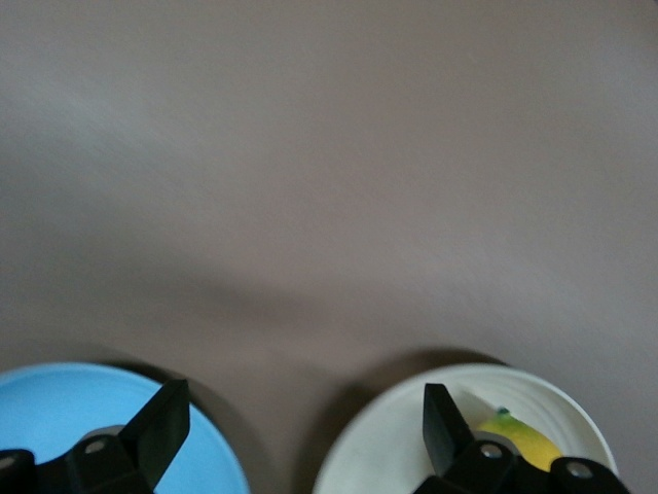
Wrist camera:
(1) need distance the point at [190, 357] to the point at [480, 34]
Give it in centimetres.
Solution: Approximately 27.8cm
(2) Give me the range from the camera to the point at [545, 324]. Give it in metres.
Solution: Approximately 0.272m
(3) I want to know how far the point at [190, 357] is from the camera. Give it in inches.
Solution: Approximately 9.9in
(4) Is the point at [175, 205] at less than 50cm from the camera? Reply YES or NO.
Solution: YES
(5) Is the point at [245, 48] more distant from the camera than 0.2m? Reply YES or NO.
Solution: YES
